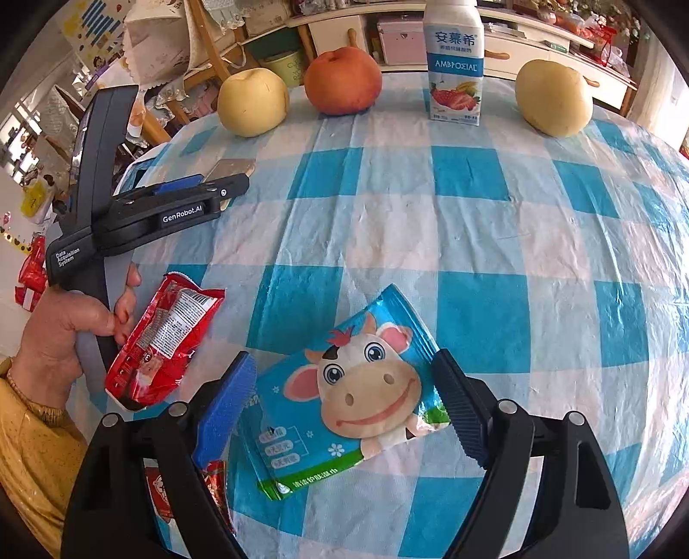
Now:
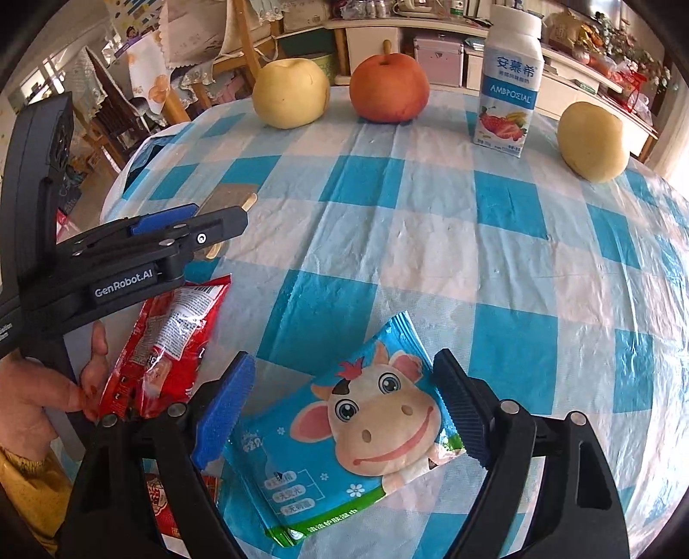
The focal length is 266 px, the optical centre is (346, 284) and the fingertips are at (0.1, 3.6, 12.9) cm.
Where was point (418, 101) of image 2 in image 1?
[371, 89]
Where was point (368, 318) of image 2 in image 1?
[337, 299]
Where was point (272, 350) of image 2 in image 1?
[258, 340]
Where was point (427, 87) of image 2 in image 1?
[379, 74]
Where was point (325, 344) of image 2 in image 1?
[302, 327]
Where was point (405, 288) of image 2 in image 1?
[369, 266]
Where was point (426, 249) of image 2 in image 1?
[386, 227]
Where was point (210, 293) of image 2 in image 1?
[204, 304]
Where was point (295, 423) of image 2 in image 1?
[288, 383]
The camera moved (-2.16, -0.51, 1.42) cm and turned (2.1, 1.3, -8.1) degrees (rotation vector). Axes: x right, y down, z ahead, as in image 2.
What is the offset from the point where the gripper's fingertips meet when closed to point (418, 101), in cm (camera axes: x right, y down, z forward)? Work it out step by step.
Same point in image 1: (371, 89)
Lens distortion: too large to triangulate
Estimated depth ≈ 19.1 cm
Right of the camera ≈ 6.5 cm
Down from the camera ≈ -16.6 cm
From the fingertips = (right, down, depth) − fingertips = (6.5, -16.6, 19.1) − (0.1, 3.6, 12.9) = (6.4, -20.2, 6.2) cm
Would closing now pinch that exact spot? no
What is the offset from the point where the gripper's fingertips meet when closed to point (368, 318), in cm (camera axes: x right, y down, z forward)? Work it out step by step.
Same point in image 1: (337, 299)
Lens distortion: small
Without the rotation = (337, 299) rotated by (-2.1, -1.3, 8.1) degrees = (328, 307)
Disparity in x = 328 − 368 = -40 px
Pixels from centre = 328 − 346 = -18 px
Depth = (focal length × move right − pixels from centre × move ahead) / disparity = (266 × (-2.16) − (-18) × 1.42) / (-40) = (-574.56 − (-25.56)) / (-40) = -549 / (-40) = 13.7 cm
Right of the camera = (x − centre x) × depth / focal length = (368 − 346) × 13.7 / 266 = 1.1 cm
Down from the camera = (y − centre y) × depth / focal length = (318 − 284) × 13.7 / 266 = 1.8 cm
From the fingertips = (right, down, depth) − fingertips = (1.1, 1.8, 13.7) − (0.1, 3.6, 12.9) = (1.0, -1.8, 0.8) cm
Would closing now pinch that exact spot? maybe
